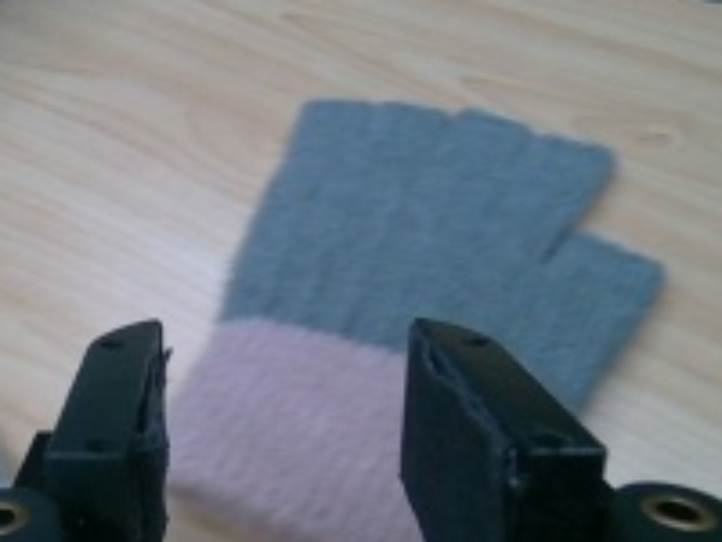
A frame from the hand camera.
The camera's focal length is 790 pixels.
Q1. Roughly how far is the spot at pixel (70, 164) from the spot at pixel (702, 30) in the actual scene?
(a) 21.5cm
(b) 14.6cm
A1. (a)

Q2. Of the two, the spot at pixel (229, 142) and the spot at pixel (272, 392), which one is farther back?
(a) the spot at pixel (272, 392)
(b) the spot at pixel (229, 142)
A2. (b)

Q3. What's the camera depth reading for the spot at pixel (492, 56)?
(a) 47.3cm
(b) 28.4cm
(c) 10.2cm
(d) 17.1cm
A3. (b)

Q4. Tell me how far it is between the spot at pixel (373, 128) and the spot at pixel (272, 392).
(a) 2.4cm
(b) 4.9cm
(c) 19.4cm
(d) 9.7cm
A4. (d)

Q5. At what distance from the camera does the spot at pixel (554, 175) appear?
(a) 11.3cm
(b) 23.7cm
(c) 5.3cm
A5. (b)

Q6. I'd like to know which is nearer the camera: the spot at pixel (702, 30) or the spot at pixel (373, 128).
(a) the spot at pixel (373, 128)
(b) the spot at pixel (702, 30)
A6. (a)

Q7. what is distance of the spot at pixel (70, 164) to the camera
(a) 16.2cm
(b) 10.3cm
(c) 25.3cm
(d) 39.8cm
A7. (c)

